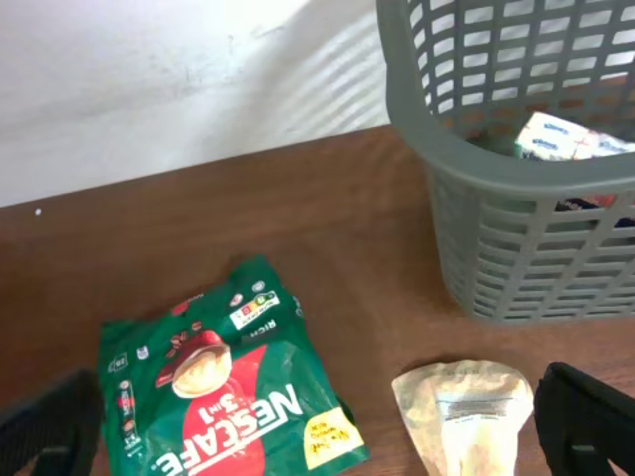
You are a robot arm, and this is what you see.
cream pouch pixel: (468, 410)
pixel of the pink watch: Not in frame
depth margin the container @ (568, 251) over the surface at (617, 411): 18.7 cm
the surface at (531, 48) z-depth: 41.6 cm
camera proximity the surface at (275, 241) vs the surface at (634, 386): The surface at (634, 386)
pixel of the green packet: (224, 390)
